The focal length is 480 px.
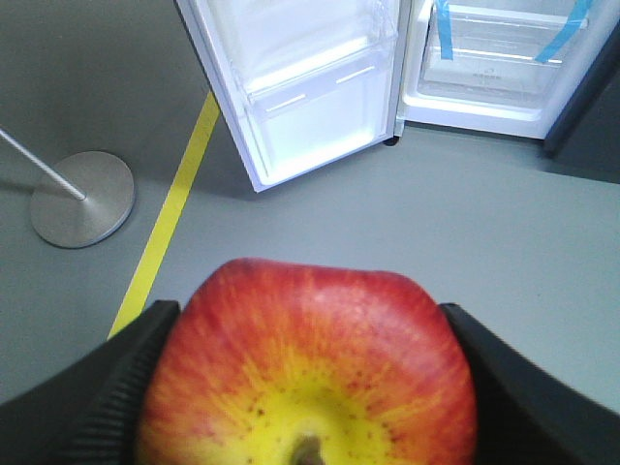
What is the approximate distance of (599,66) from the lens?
0.917m

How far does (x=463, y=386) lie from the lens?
9.1 centimetres

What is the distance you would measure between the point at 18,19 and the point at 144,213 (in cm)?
94.0

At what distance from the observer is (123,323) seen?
117.1 centimetres

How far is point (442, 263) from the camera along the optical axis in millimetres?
1113

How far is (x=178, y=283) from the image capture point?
45.62 inches

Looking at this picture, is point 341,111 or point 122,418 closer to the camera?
point 122,418

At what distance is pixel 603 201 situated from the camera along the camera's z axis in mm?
1141

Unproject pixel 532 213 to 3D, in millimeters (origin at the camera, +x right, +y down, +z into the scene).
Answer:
(531, -7, 1144)

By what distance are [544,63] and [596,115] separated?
0.157m

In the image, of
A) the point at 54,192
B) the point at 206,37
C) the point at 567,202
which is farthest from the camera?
the point at 54,192

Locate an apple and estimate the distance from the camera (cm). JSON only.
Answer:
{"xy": [310, 369], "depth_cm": 8.9}

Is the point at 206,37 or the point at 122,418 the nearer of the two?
the point at 122,418

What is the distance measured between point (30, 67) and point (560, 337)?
1.668 metres

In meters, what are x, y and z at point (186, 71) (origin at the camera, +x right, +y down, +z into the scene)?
(-0.367, -0.439, 1.448)

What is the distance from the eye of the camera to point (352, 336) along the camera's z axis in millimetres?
91

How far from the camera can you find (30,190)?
1.319 metres

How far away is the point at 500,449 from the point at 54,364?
122.9 centimetres
